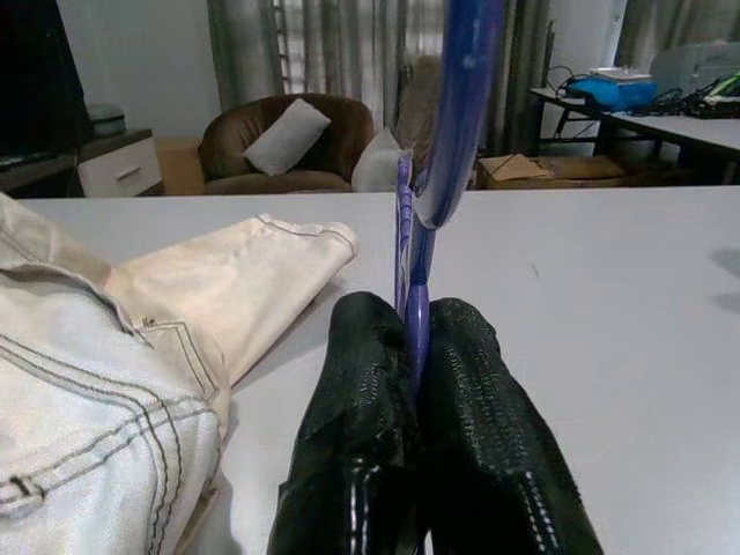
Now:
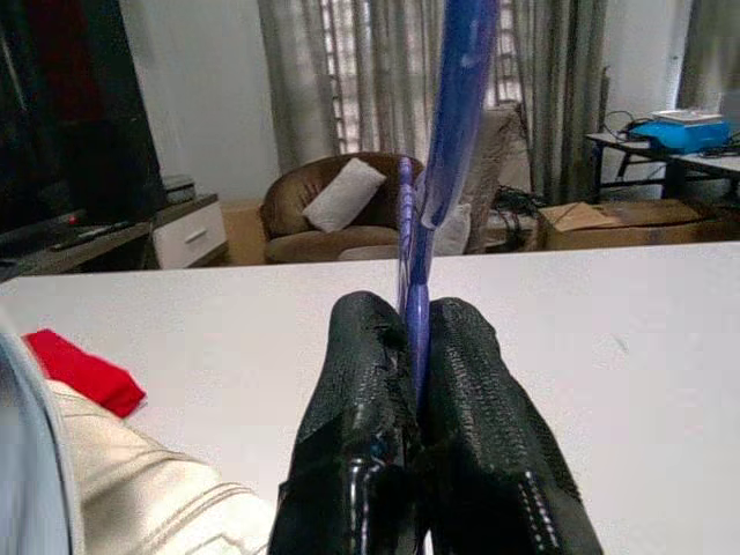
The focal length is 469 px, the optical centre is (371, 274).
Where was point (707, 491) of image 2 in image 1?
[590, 386]
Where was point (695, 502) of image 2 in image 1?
[580, 394]
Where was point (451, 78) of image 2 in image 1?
on the gripper
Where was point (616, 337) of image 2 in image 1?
[534, 266]
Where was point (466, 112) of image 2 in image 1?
on the gripper
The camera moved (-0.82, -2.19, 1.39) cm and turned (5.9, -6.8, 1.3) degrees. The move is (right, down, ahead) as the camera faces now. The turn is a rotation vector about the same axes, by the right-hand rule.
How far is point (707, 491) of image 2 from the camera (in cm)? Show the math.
Same point in image 1: (590, 386)
Lens distortion: small
Without the rotation = (590, 386) rotated by (-5.9, 6.8, -1.3) degrees = (674, 442)
Parallax in y = 442 - 491 = -49 px
Pixels from centre = 442 - 274 = 168 px
Depth = (focal length * move down - pixels from centre * move ahead) / parallax = (469 * (-2.19) - 168 * 1.39) / (-49) = (-1027.11 - 233.52) / (-49) = -1260.63 / (-49) = 25.7 cm
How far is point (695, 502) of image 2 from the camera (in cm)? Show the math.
Same point in image 1: (580, 394)
Lens distortion: small
Without the rotation = (580, 394) rotated by (-5.9, 6.8, -1.3) degrees = (663, 451)
Parallax in y = 451 - 502 = -51 px
Pixels from centre = 451 - 274 = 177 px
Depth = (focal length * move down - pixels from centre * move ahead) / parallax = (469 * (-2.19) - 177 * 1.39) / (-51) = (-1027.11 - 246.03) / (-51) = -1273.14 / (-51) = 25.0 cm
